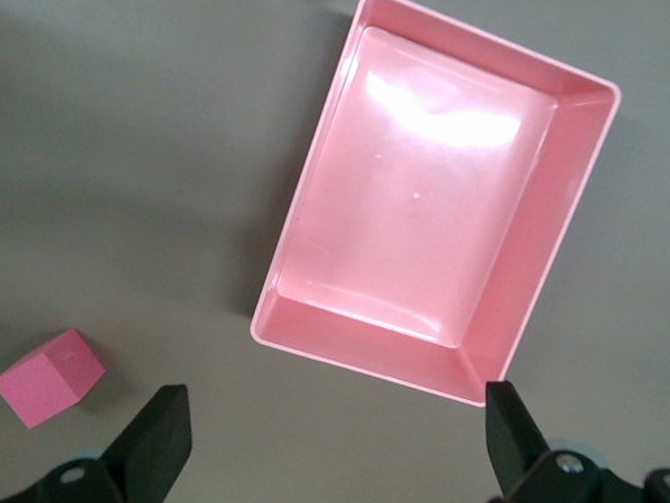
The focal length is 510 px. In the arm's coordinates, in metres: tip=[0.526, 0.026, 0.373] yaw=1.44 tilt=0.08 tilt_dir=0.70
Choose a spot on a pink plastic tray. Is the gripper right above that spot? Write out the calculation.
Pink plastic tray: at (459, 138)
Where the gripper would land: (337, 204)
Error right in the picture: about 0.129 m
Error up in the picture: about 0.066 m
Picture right, in the arm's axes = (cos(yaw), sin(yaw)) = (cos(1.44), sin(1.44)) = (0.130, 0.991)
Picture up, in the arm's axes = (-sin(yaw), cos(yaw)) = (-0.991, 0.130)
Move = error right * picture right + error up * picture up = 0.129 * (0.130, 0.991) + 0.066 * (-0.991, 0.130) = (-0.049, 0.136) m
Target = tip + move = (0.526, 0.026) + (-0.049, 0.136) = (0.477, 0.162) m
Distance to move = sqrt((-0.049)^2 + 0.136^2) = 0.145 m
Lined up (within 0.02 m)? 0.145 >= 0.02, so no
